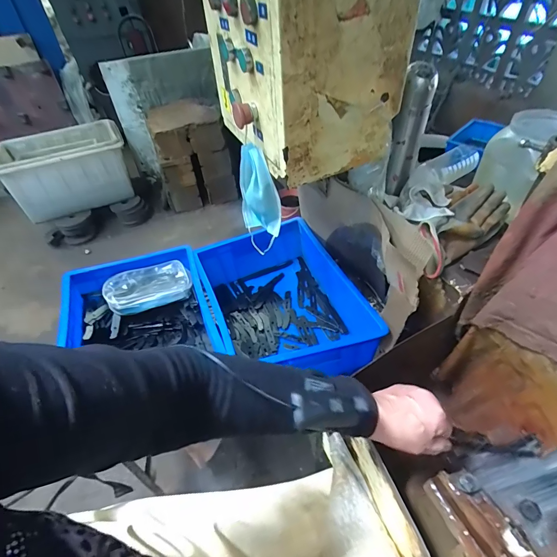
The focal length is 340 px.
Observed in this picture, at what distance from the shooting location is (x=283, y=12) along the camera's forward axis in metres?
0.370

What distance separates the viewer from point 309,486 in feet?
1.875

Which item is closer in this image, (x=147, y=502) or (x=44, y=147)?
(x=147, y=502)

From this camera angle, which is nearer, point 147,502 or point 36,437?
point 36,437

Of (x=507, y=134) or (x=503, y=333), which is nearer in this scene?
(x=503, y=333)

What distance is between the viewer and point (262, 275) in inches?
37.72

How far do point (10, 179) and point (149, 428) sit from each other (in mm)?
2183

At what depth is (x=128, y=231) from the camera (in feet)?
6.825

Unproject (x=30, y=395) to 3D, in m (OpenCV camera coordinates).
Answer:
(-0.137, 0.065, 0.187)

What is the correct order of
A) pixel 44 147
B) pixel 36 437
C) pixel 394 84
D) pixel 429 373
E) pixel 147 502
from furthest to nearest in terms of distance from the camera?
pixel 44 147
pixel 429 373
pixel 394 84
pixel 147 502
pixel 36 437

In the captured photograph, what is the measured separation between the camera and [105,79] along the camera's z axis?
236.7 centimetres

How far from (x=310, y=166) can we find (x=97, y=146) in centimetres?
180.5

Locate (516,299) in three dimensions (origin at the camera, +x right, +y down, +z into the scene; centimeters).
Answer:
(31.0, 2.8, 44.3)

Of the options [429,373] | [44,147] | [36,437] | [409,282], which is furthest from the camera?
[44,147]

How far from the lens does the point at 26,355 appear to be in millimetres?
213

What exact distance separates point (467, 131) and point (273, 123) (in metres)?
0.717

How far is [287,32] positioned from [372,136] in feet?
0.695

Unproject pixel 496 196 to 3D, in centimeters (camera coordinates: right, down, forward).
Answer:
(37.6, -14.1, 58.4)

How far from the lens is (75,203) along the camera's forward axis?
200.9 cm

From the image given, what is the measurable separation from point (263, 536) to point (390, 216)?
1.702 ft

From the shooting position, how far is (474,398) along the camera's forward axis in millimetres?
557

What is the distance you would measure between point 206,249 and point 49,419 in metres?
0.704

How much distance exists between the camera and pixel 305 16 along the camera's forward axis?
0.387 meters
